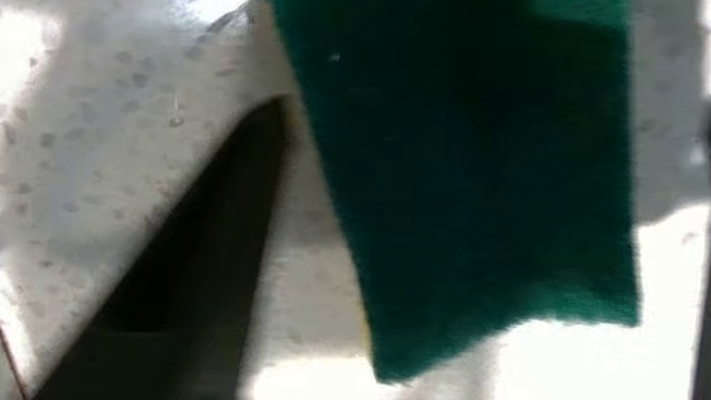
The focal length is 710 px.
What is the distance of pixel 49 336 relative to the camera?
158 millimetres

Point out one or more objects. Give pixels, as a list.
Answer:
- green sponge [457,80]

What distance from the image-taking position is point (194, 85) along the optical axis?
0.134 metres

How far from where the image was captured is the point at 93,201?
0.467 ft

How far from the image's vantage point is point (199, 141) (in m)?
0.139

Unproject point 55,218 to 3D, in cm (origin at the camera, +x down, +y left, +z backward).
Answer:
(0.3, 5.6, -14.4)

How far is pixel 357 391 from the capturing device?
0.169m

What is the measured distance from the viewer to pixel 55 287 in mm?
151

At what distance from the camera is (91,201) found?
0.467 ft

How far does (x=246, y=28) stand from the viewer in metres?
0.130
